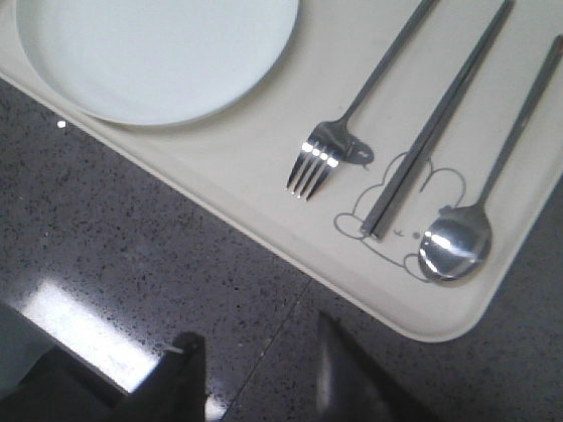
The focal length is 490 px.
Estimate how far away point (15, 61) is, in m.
0.340
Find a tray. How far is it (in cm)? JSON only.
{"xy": [229, 160], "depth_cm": 31.6}
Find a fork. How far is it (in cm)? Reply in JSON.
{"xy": [329, 145], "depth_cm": 30.6}
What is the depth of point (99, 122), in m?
0.323
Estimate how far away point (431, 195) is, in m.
0.306
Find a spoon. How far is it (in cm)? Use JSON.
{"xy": [456, 242], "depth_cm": 29.2}
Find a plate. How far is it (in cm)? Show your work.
Position in the image: (143, 62)
Opposite edges: (30, 62), (273, 62)
Span in the image = 273 - 30 = 243 px
Real span: about 15.7 cm
Depth = focal length * real span / span in the image = 490 * 15.7 / 243 = 31.7 cm
